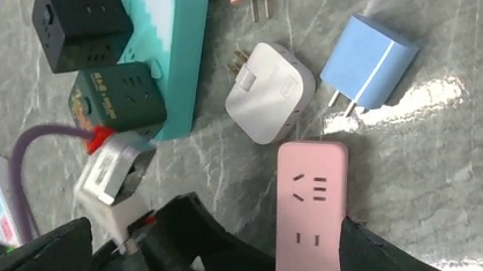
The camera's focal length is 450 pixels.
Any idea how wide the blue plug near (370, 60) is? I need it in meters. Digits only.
0.042

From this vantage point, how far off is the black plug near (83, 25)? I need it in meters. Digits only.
0.355

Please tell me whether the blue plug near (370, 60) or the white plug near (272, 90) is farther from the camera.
white plug

